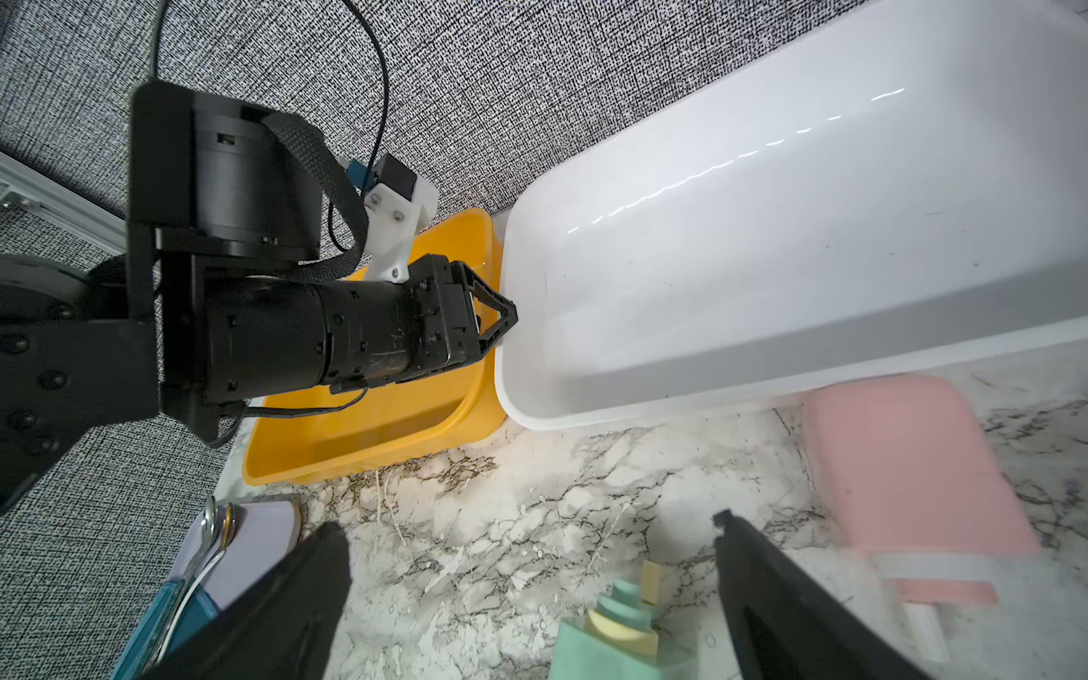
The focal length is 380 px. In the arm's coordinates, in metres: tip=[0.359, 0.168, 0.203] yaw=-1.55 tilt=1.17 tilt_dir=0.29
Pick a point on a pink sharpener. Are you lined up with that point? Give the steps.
Pink sharpener: at (907, 483)
Going straight down, the gripper lands at: (701, 597)
Error right in the image ≈ 0.100 m
Error up in the image ≈ 0.028 m
Image right, in the arm's axes = (cos(yaw), sin(yaw)) = (cos(-1.55), sin(-1.55)) = (0.021, -1.000)
Image up, in the arm's axes = (-sin(yaw), cos(yaw)) = (1.000, 0.021)
Move = error right × image right + error up × image up = 0.100 × (0.021, -1.000) + 0.028 × (1.000, 0.021) = (0.030, -0.099) m
New position = tip + move = (0.359, 0.168) + (0.030, -0.099) = (0.389, 0.069) m
Length of the move = √(0.030² + (-0.099)²) = 0.103 m
Lined up (within 0.02 m)? 0.103 ≥ 0.02, so no
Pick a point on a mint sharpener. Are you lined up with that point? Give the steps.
Mint sharpener: at (619, 642)
Going straight down, the gripper lands at: (701, 597)
Error right in the image ≈ -0.025 m
Error up in the image ≈ -0.019 m
Image right, in the arm's axes = (cos(yaw), sin(yaw)) = (cos(-1.55), sin(-1.55)) = (0.021, -1.000)
Image up, in the arm's axes = (-sin(yaw), cos(yaw)) = (1.000, 0.021)
Move = error right × image right + error up × image up = -0.025 × (0.021, -1.000) + (-0.019) × (1.000, 0.021) = (-0.020, 0.025) m
New position = tip + move = (0.359, 0.168) + (-0.020, 0.025) = (0.339, 0.193) m
Length of the move = √((-0.020)² + 0.025²) = 0.032 m
Lined up (within 0.02 m)? 0.032 ≥ 0.02, so no
